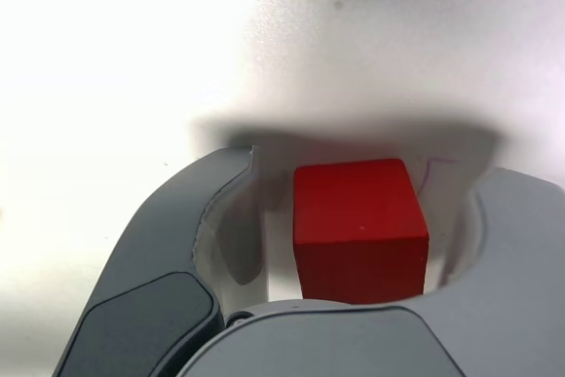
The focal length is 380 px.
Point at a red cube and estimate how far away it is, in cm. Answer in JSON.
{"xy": [359, 226], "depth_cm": 11.8}
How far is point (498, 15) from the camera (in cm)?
10.7
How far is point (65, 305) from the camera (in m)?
0.223
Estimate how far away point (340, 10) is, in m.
0.110
